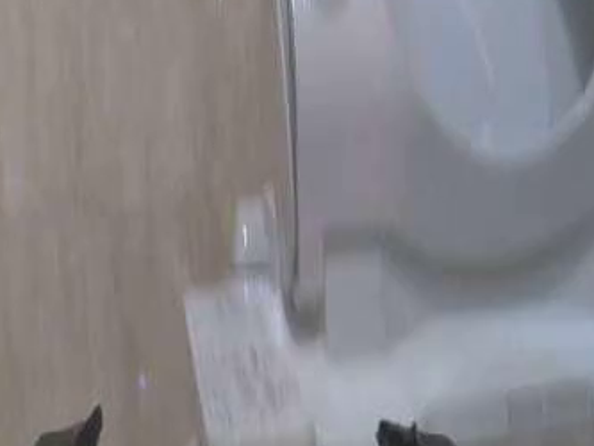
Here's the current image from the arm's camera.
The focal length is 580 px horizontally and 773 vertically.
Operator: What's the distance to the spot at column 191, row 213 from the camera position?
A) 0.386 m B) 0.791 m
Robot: B
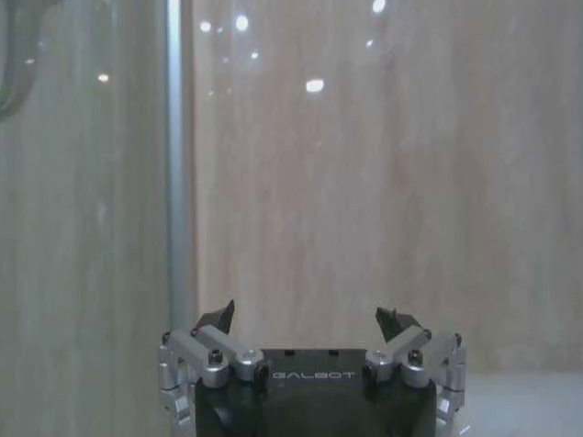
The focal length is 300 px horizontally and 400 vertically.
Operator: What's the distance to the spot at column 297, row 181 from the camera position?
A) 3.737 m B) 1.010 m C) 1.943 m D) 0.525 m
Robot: D
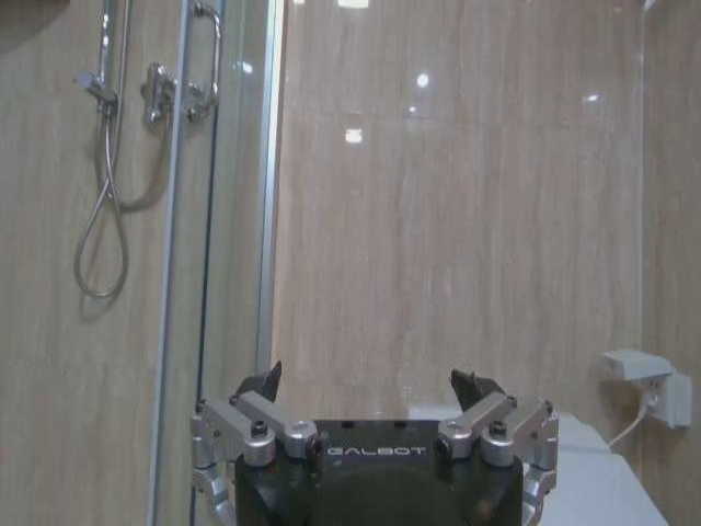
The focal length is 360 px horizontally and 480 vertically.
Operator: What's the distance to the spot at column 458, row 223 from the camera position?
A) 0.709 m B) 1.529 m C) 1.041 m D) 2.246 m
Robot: C
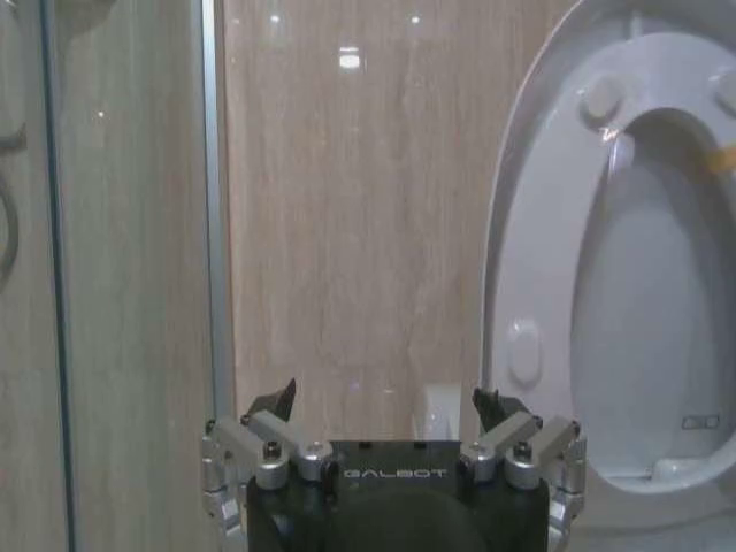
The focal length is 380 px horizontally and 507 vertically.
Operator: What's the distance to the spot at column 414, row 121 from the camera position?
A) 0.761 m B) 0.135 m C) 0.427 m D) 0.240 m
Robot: A
